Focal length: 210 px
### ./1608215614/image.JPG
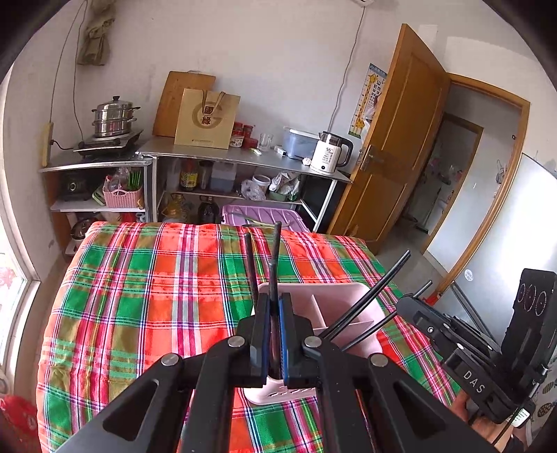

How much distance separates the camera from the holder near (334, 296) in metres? Approx. 0.254 metres
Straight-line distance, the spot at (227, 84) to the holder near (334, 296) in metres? Approx. 1.398 metres
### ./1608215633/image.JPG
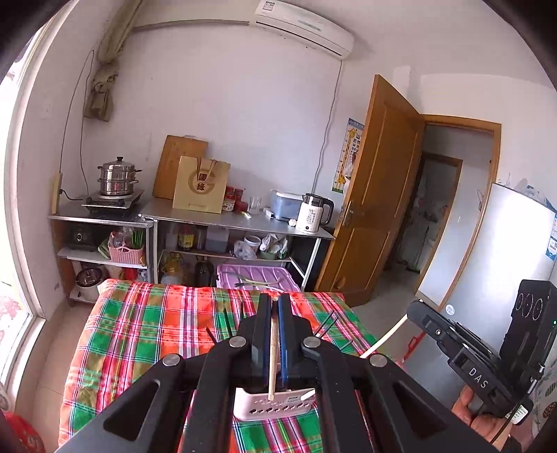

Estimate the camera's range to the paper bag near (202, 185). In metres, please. Approx. 1.181 metres
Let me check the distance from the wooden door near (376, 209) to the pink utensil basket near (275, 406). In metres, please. Approx. 1.545 metres
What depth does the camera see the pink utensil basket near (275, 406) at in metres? Approx. 0.274 metres
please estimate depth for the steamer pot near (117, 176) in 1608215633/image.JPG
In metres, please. Approx. 0.928 metres
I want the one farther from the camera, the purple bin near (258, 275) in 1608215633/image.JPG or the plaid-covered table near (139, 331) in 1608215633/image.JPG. The purple bin
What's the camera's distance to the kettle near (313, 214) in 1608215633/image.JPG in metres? Approx. 1.288 metres
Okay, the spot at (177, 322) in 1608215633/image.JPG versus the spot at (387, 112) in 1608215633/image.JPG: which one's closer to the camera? The spot at (177, 322) in 1608215633/image.JPG
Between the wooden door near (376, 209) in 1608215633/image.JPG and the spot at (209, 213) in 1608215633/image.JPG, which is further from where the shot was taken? The wooden door near (376, 209) in 1608215633/image.JPG
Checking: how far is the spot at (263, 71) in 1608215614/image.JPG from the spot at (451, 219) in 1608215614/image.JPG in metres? Approx. 2.680 metres
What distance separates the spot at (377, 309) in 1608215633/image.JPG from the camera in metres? Approx. 2.024 metres
